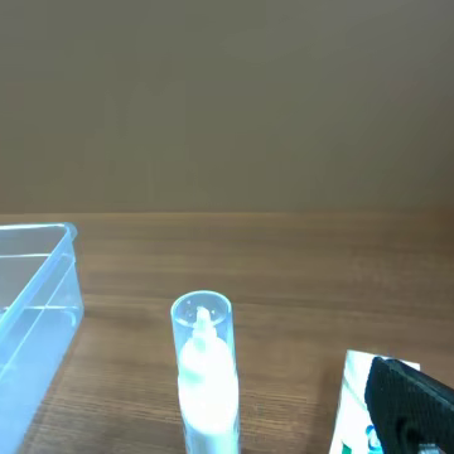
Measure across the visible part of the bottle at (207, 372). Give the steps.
Real span: about 2.8 cm
Edge pixels: (178, 375), (235, 370)
Apparent span = sqrt((235 - 178)^2 + (375 - 370)^2) = 57 px
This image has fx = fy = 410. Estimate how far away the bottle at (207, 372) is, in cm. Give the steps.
Distance = focal length * real span / apparent span = 410 * 2.8 / 57 = 20.1 cm
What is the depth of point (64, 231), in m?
0.387
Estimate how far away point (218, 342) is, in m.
0.193
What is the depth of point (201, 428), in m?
0.196
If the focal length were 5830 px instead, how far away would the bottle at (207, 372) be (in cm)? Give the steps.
Distance = focal length * real span / apparent span = 5830 * 2.8 / 57 = 286.4 cm
